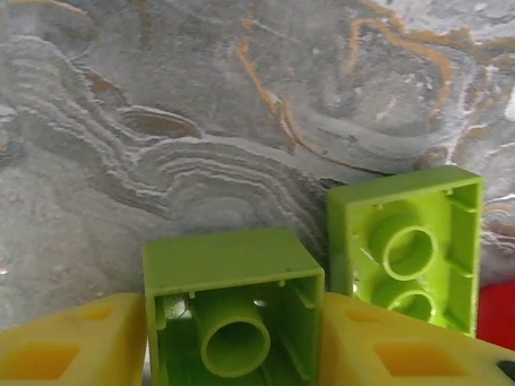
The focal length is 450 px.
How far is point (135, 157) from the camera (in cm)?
9.1
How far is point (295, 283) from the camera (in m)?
0.08
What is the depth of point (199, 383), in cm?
8.6
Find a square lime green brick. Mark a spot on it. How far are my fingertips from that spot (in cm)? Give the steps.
Where the fingertips would meet: pixel (226, 317), depth ≈ 9.3 cm
Square lime green brick: pixel (232, 274), depth ≈ 7.8 cm
Forward = object depth - fingertip depth = 7.8 - 9.3 = -1.5 cm
Right of the fingertips ≈ 0.1 cm
Down from the fingertips ≈ -1.3 cm
Distance = √(forward² + right² + down²) = √((-1.5)² + 0.1² + (-1.3)²) = 2.0 cm
